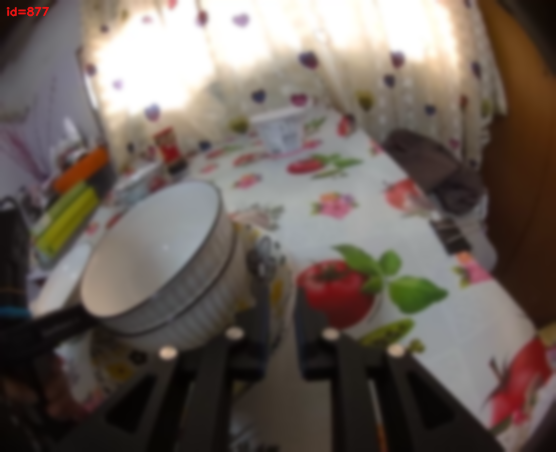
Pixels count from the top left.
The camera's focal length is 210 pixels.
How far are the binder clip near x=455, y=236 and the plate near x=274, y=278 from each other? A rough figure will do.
18cm.
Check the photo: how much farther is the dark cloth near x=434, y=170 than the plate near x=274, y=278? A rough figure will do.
31cm.
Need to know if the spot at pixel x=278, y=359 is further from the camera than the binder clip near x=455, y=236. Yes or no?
No.
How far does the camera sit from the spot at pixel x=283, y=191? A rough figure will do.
30cm.
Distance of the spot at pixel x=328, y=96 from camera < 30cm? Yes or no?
No.
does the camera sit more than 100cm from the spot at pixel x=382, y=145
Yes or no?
No.
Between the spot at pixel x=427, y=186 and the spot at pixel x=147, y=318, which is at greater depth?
The spot at pixel x=427, y=186.
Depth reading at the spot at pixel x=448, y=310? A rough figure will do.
12cm.
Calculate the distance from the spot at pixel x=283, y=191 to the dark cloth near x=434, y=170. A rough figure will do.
46cm.
